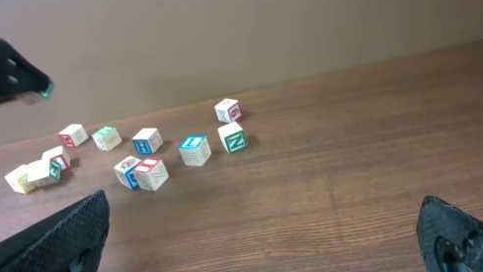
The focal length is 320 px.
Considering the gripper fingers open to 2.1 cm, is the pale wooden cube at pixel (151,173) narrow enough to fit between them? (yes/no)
no
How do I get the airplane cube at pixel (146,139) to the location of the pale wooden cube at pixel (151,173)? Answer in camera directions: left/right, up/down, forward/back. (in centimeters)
3.4 to the right / 3.2 down / 7.7 back
